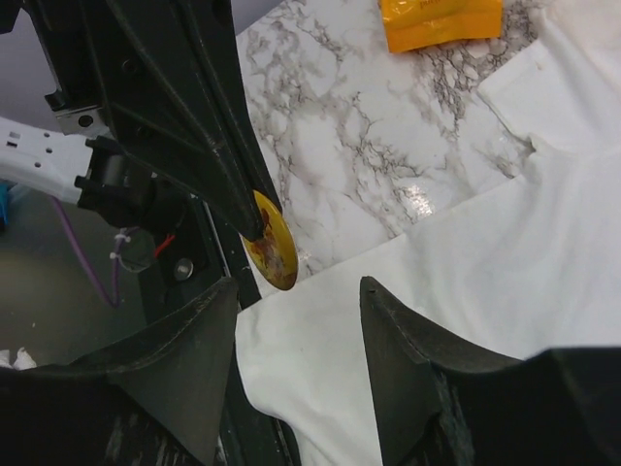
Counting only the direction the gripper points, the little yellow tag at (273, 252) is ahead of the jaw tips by 0.9 cm.
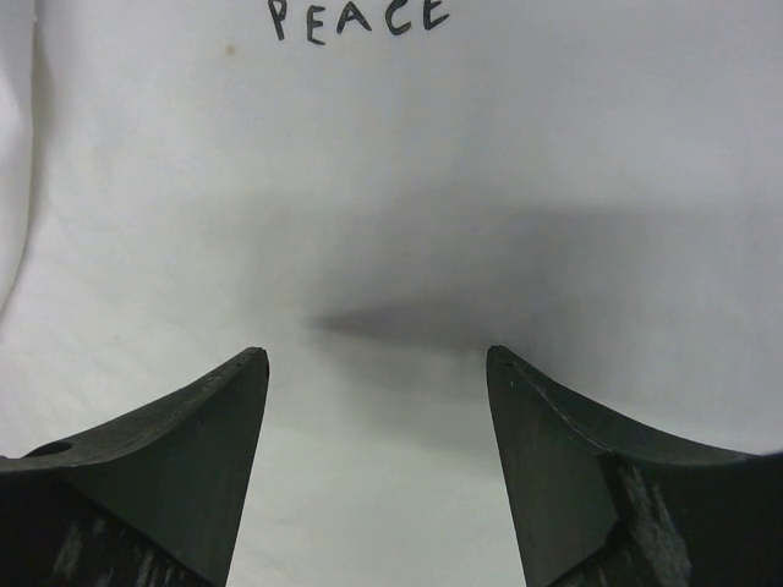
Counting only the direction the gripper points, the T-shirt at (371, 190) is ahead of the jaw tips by 3.2 cm.
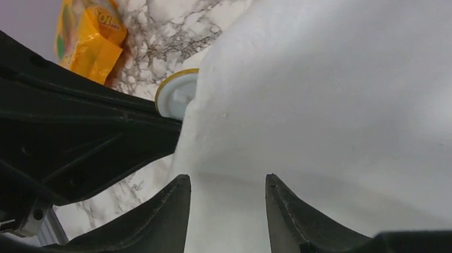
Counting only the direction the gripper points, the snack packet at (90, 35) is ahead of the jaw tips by 31.3 cm.
